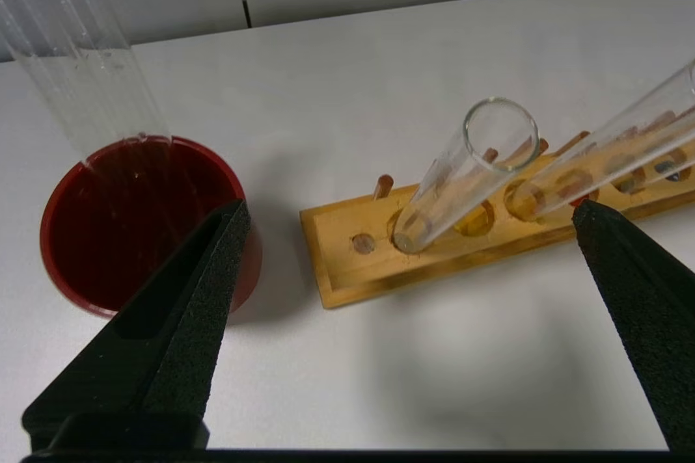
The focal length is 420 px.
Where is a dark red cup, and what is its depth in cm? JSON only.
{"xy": [131, 201], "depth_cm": 20.7}
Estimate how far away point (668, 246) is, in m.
0.305
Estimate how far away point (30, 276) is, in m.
0.248
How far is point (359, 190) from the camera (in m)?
0.288
